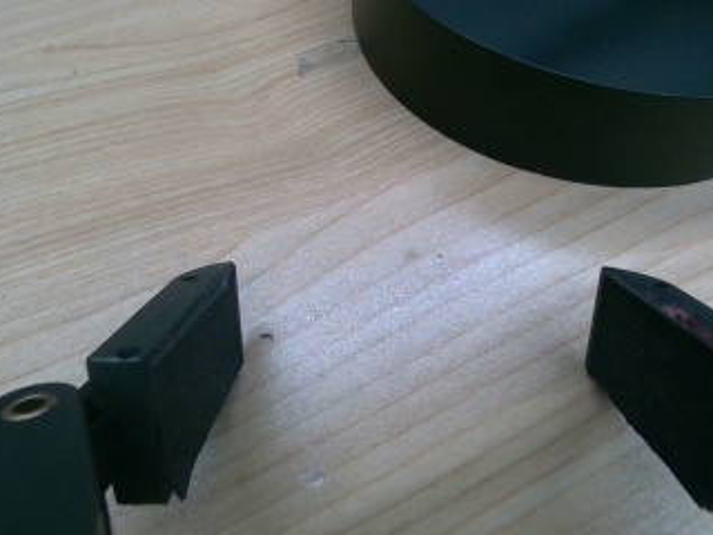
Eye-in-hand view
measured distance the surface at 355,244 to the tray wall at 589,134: 65 millimetres
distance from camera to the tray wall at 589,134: 120 millimetres
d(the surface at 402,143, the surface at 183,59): 77 millimetres
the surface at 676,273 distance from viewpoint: 120 millimetres
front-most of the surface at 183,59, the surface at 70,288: the surface at 70,288
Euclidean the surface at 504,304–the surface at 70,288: 107 millimetres
